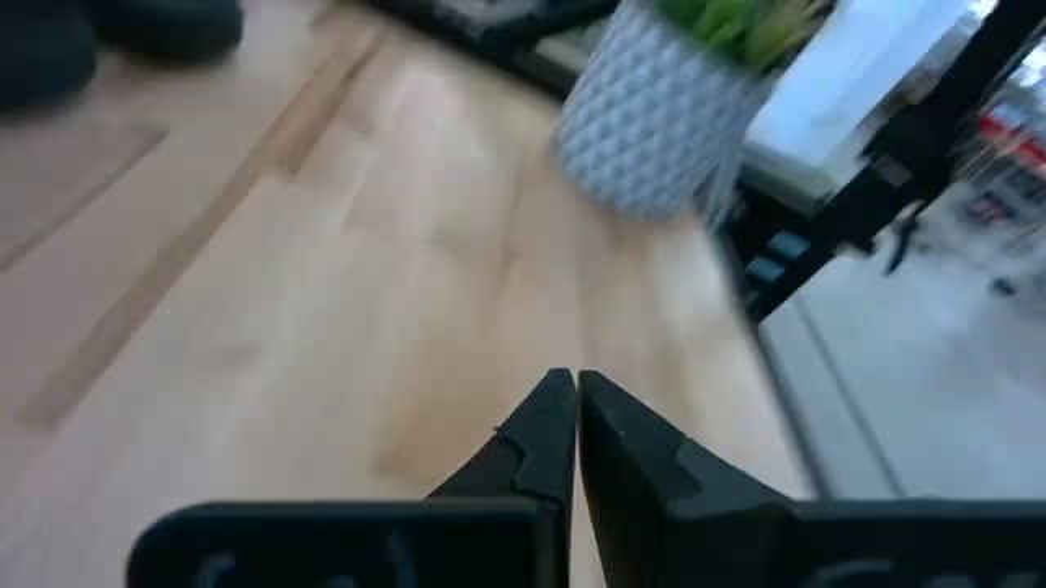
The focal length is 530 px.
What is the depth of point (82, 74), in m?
0.209
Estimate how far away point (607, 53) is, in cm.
34.2
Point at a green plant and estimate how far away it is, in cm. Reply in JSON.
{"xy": [757, 31], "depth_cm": 31.8}
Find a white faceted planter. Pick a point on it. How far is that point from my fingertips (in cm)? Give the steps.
Where the fingertips would meet: at (576, 392), depth: about 11.0 cm
White faceted planter: at (662, 105), depth: about 32.6 cm
Forward = object depth - fingertip depth = 32.6 - 11.0 = 21.6 cm
Right of the fingertips: about 7.3 cm
Down from the fingertips: about -13.9 cm
Distance = sqrt(forward^2 + right^2 + down^2) = sqrt(21.6^2 + 7.3^2 + (-13.9)^2) = 26.7 cm
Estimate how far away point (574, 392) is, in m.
0.091
